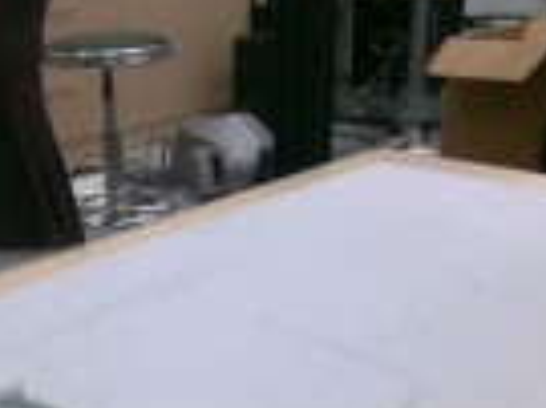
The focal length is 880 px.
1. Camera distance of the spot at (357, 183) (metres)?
0.722 metres
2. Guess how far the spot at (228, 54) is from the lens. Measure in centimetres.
383.9 centimetres
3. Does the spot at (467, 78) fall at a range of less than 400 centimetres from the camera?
yep
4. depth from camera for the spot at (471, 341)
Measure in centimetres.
45.1 centimetres
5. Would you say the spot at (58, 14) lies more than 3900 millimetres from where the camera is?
nope
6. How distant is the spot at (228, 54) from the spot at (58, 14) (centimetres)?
92.3 centimetres
